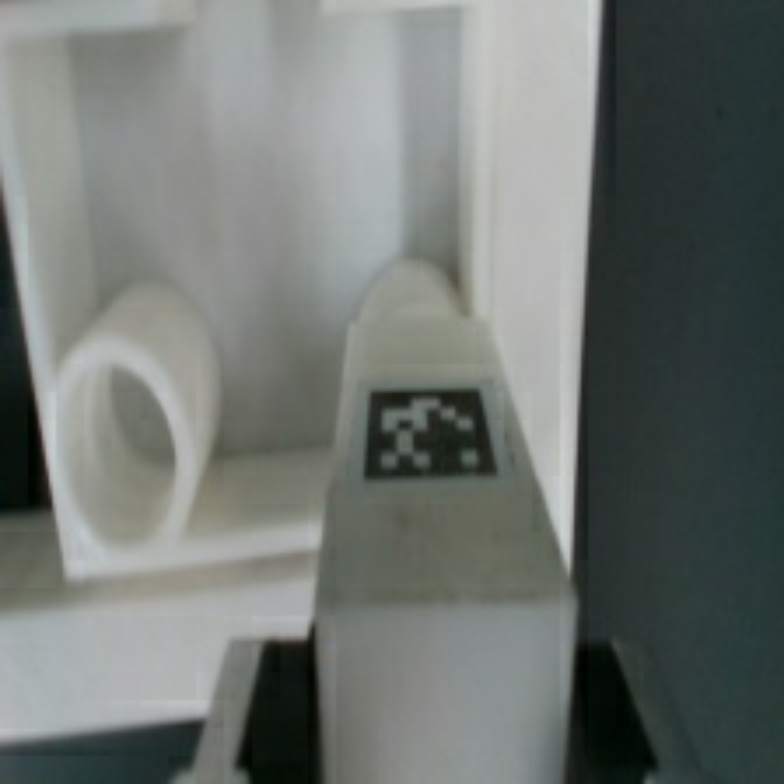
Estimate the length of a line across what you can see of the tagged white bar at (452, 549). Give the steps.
Real size: about 3.0 cm
Edges: (323, 549), (558, 549)
Size in pixels = 558 - 323 = 235 px
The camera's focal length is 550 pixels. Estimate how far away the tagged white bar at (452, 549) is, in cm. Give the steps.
Depth = focal length * real size / size in pixels = 550 * 3.0 / 235 = 7.0 cm
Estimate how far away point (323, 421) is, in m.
0.16
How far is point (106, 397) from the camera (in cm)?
14.4
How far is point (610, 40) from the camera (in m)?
0.14
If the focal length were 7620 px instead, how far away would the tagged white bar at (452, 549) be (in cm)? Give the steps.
Depth = focal length * real size / size in pixels = 7620 * 3.0 / 235 = 97.3 cm
